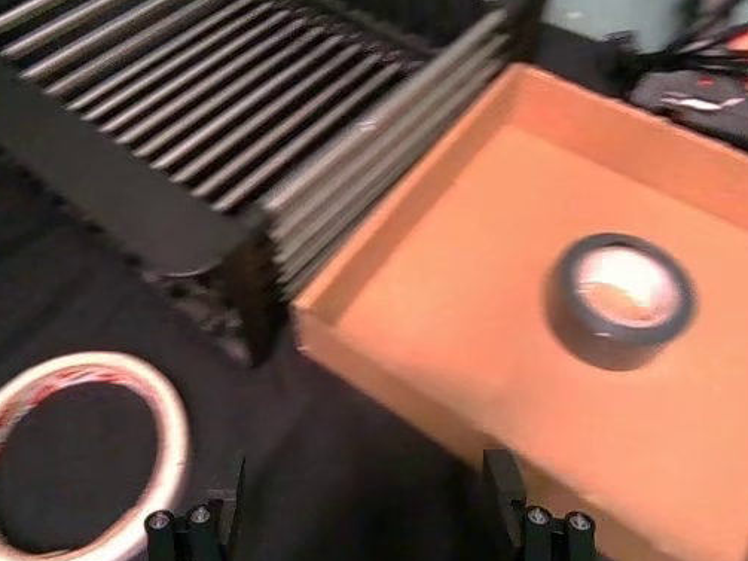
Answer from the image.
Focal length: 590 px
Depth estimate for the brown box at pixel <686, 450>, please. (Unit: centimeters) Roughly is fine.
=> Around 24 cm.
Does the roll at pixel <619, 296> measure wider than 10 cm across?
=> Nope.
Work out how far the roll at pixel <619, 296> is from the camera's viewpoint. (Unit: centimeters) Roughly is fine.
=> Around 28 cm.
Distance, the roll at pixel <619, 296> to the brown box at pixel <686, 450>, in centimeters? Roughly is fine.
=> Around 8 cm.
